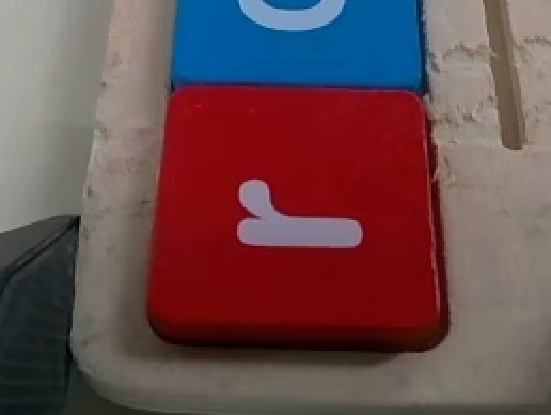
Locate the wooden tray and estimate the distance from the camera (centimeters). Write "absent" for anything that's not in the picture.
342,41, 10.2 cm
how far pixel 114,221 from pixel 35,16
approx. 5.1 cm
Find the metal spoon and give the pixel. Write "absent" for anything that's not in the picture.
absent
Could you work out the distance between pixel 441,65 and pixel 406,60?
approx. 0.8 cm
